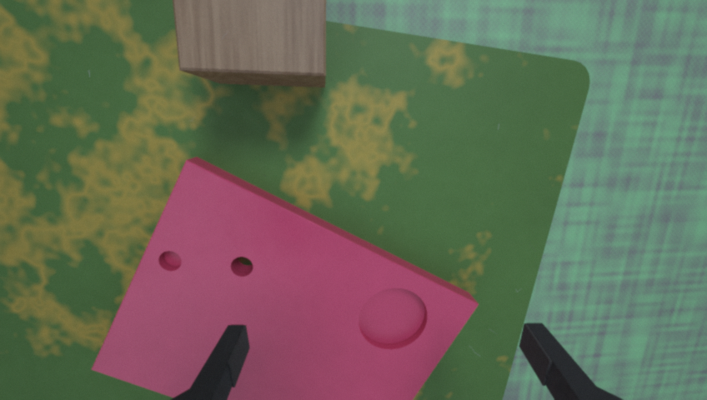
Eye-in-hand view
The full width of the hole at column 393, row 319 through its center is 4 cm.
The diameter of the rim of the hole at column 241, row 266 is 1 cm.
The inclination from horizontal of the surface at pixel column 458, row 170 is 0°.
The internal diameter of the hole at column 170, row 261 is 1 cm.
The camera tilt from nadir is 15°.
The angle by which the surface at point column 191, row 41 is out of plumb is 90°.
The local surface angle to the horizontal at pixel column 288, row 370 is 0°.
